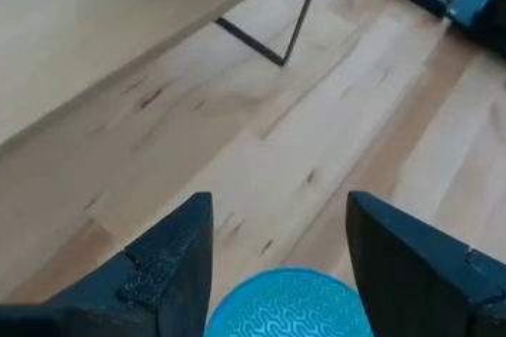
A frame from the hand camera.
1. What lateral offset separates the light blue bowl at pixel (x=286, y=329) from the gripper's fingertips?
0.020 m right
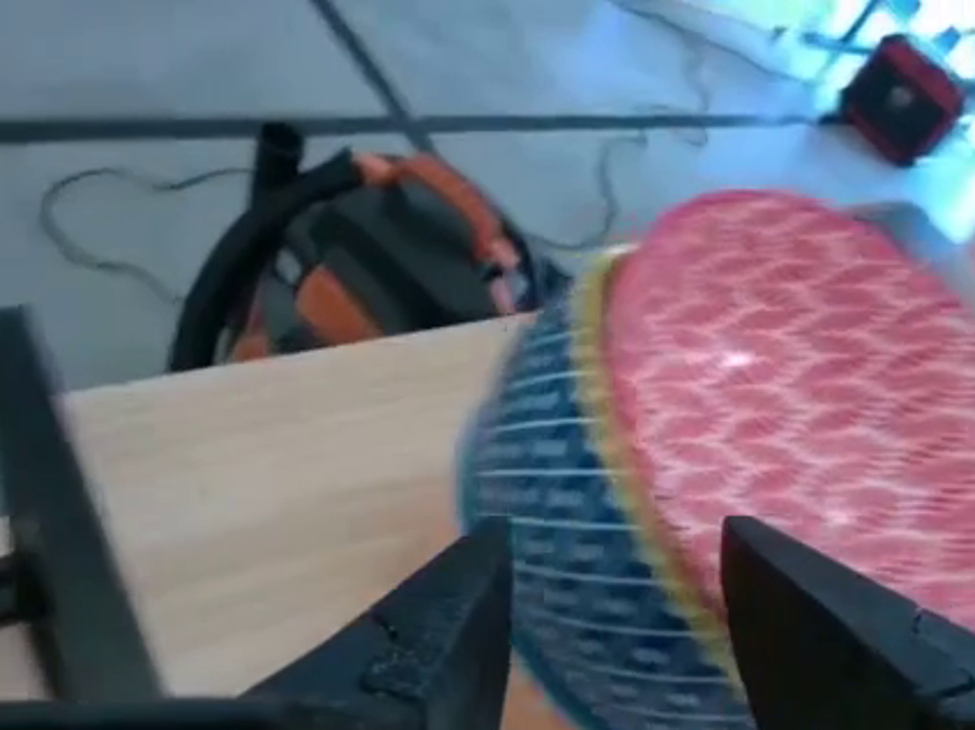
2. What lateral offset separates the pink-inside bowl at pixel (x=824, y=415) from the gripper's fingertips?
0.047 m right
